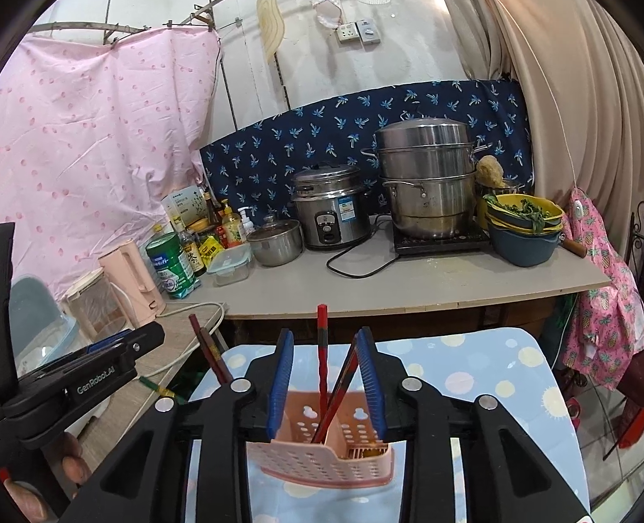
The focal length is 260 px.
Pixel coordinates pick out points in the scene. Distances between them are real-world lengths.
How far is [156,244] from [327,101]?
2.626ft

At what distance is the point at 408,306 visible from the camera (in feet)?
1.665

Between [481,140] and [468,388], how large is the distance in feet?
2.919

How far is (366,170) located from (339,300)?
1.990 ft

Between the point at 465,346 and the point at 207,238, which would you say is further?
the point at 207,238

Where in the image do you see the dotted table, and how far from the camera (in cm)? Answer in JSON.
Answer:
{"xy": [489, 367], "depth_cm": 33.7}

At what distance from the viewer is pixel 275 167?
1048mm

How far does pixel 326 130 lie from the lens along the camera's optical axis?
0.919 m

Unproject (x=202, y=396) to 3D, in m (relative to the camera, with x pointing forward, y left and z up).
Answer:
(0.425, 0.241, -0.268)

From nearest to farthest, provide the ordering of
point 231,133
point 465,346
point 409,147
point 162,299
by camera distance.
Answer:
point 465,346, point 409,147, point 162,299, point 231,133

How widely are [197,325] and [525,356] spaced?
20.05 inches

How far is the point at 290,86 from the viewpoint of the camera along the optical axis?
952mm

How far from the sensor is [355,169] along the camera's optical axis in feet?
2.595

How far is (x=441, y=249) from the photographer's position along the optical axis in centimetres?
64.8

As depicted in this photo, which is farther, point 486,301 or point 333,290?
point 333,290

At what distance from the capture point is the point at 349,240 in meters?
0.822

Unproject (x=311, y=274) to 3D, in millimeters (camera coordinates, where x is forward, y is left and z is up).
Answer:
(733, 30, -36)

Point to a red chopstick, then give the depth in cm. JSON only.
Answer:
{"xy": [322, 347], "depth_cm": 22.2}

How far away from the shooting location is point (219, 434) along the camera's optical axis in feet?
0.176
